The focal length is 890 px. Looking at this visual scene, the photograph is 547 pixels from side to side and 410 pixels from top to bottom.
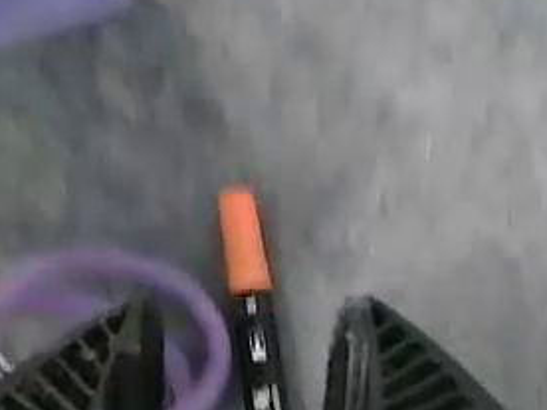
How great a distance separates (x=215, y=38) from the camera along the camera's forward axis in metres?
0.25

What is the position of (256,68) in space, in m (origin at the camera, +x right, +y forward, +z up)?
(-0.005, 0.242, 0.037)

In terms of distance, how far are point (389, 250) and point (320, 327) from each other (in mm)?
26

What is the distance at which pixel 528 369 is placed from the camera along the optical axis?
0.21m

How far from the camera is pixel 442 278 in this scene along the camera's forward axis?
220 mm

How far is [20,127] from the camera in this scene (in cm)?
24.1

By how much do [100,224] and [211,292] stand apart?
0.113ft

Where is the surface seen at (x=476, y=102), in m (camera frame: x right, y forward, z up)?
(0.053, 0.234, 0.027)

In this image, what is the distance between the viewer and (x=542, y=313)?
216 millimetres

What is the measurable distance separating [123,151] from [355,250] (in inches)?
2.63

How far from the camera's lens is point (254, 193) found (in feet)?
0.76

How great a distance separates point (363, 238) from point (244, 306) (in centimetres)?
3.5

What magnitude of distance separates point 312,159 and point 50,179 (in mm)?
70

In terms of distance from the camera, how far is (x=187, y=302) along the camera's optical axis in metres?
0.22

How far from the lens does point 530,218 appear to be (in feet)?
0.73

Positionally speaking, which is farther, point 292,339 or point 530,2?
point 530,2

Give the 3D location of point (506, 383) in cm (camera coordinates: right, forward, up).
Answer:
(5.4, 21.1, -4.1)

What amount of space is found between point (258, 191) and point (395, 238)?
0.120ft

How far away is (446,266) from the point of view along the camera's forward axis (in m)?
0.22
